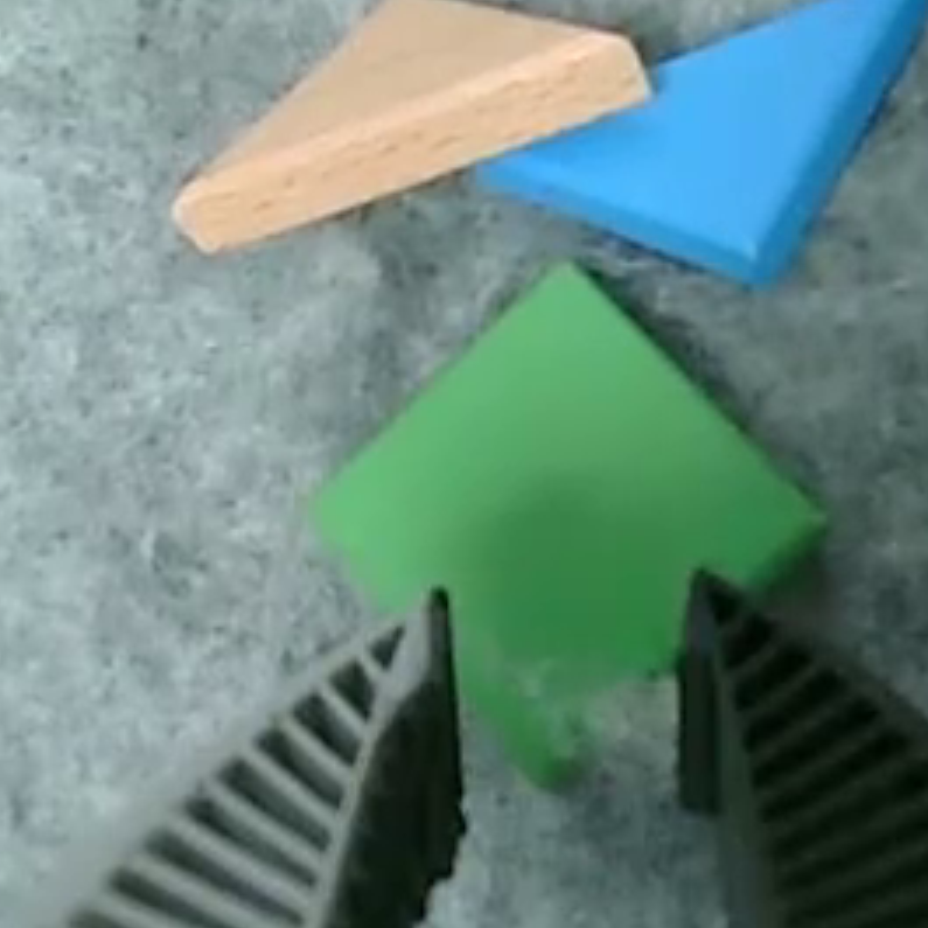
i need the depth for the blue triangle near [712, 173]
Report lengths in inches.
Somewhere near 5.4 inches.
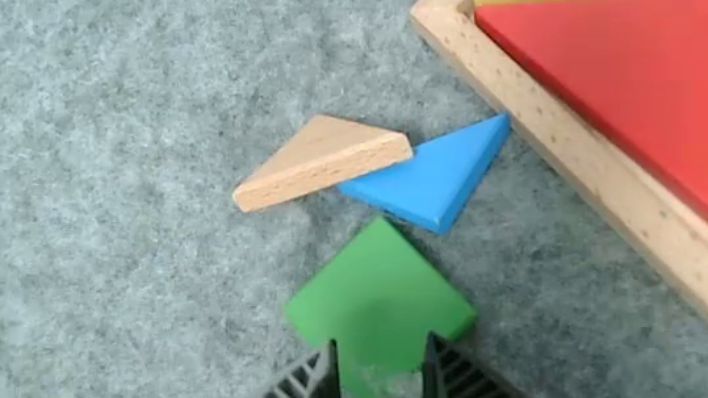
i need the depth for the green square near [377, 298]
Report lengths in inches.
Somewhere near 5.3 inches.
